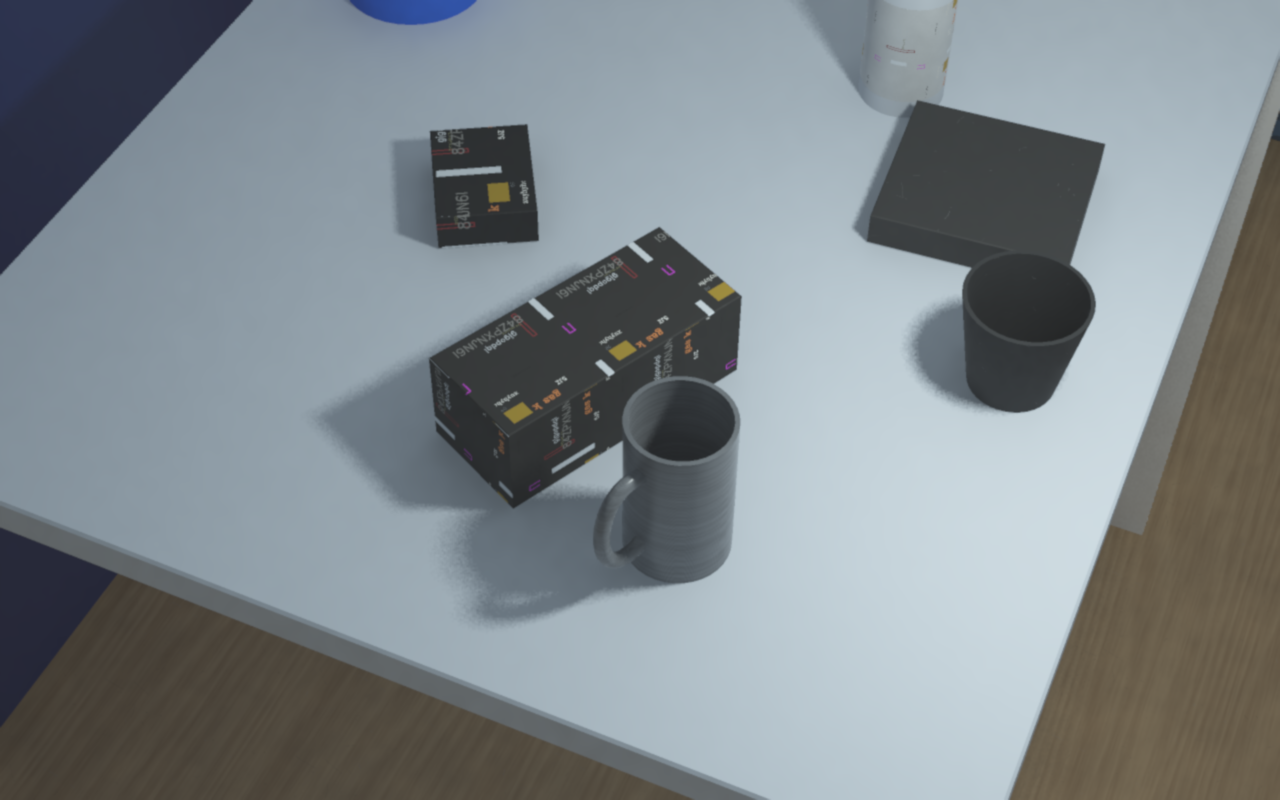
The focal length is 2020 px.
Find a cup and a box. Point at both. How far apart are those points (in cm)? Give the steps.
Cup: pixel (1026, 313), depth ≈ 132.4 cm
Box: pixel (983, 188), depth ≈ 141.1 cm
Offset across the image ≈ 9.2 cm
Depth offset = 141.1 − 132.4 = 8.7 cm
Distance = √(offset across the image² + depth offset²) = √(9.2² + 8.7²) = 12.7 cm
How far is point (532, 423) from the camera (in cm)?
120.8
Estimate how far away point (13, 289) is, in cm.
137.4
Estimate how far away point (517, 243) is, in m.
1.408
